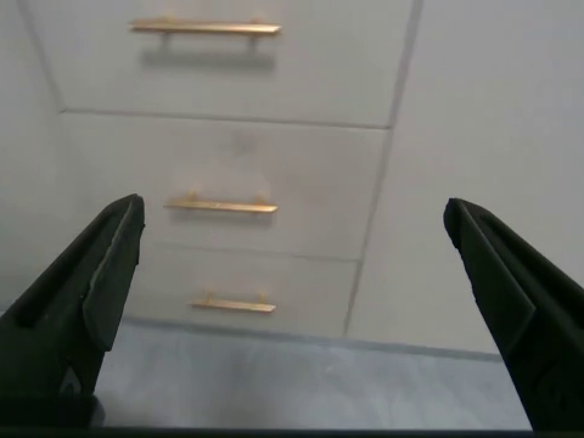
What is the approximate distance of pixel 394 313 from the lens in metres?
0.658

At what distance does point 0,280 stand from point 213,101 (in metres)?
0.571

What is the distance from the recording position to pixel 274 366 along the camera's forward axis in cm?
77.3

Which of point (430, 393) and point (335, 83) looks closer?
point (335, 83)

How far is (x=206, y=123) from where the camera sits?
446mm

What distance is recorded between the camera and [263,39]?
384 mm

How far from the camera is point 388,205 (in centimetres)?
51.0

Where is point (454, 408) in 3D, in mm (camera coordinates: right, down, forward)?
(296, 347, 745)

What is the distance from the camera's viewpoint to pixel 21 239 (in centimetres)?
60.9

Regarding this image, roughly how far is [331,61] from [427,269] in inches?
13.24

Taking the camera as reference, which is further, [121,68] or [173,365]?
[173,365]

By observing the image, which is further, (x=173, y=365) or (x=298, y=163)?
(x=173, y=365)

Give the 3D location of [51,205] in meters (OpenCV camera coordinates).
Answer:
(-0.347, -0.020, 0.554)

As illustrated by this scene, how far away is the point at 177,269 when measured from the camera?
0.618m

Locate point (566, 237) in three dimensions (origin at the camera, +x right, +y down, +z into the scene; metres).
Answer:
(0.355, 0.025, 0.535)

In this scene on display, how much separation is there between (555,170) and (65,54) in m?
0.554

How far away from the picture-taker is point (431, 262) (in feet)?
1.889

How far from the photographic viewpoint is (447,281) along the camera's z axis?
0.601m

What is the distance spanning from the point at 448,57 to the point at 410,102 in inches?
2.10

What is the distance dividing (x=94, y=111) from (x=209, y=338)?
520 millimetres

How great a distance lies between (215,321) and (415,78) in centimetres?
51.4
